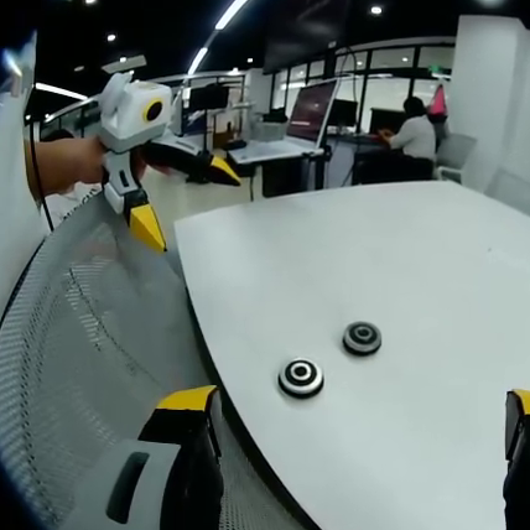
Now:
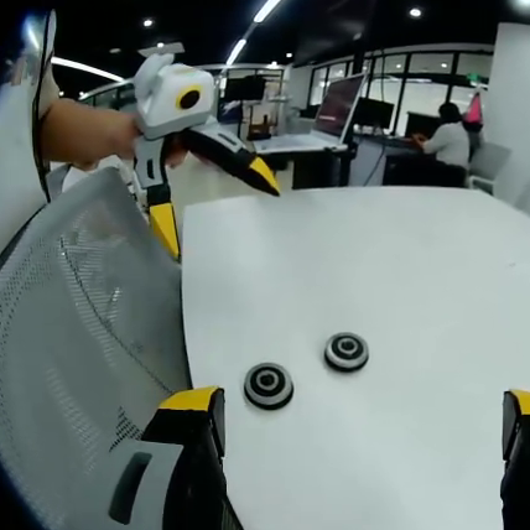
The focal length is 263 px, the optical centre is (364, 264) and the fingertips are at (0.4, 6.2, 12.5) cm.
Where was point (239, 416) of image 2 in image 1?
[275, 407]
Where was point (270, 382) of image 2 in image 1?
[303, 372]
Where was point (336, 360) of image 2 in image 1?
[355, 346]
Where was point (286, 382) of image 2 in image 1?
[317, 371]
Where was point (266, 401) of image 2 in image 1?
[301, 391]
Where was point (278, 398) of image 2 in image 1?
[311, 387]
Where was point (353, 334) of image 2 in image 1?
[366, 323]
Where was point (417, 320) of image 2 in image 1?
[416, 306]
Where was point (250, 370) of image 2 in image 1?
[283, 364]
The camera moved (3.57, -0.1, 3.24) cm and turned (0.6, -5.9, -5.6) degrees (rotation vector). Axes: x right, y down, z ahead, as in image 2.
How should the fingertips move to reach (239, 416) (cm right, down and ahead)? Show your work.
Same point in image 1: (275, 407)
Lens distortion: too large to triangulate
Depth by eye ≈ 17.9 cm
Right of the camera ≈ -10.7 cm
Down from the camera ≈ 13.1 cm
From the fingertips = (right, down, depth) - fingertips = (-10.7, 13.1, 17.9) - (0.4, 6.2, 12.5) = (-11.1, 6.9, 5.4) cm
Would closing now pinch that exact spot? no
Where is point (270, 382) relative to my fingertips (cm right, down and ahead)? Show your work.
Same point in image 1: (303, 372)
Lens distortion: too large to triangulate
Depth by eye ≈ 19.9 cm
Right of the camera ≈ -8.1 cm
Down from the camera ≈ 10.1 cm
From the fingertips = (right, down, depth) - fingertips = (-8.1, 10.1, 19.9) - (0.4, 6.2, 12.5) = (-8.5, 3.9, 7.4) cm
Would closing now pinch that exact spot? no
